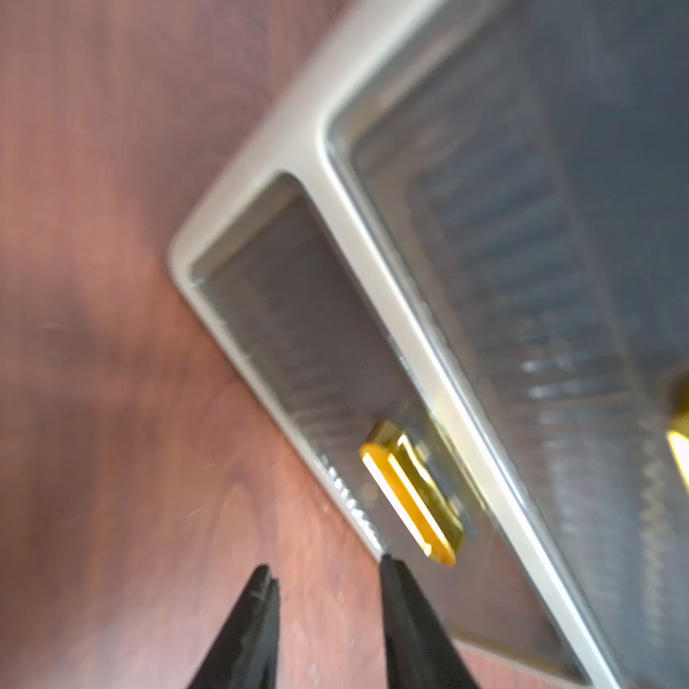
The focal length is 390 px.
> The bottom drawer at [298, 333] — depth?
Its depth is about 0.123m.
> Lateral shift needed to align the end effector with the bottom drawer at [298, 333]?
For the bottom drawer at [298, 333]: 0.011m left.
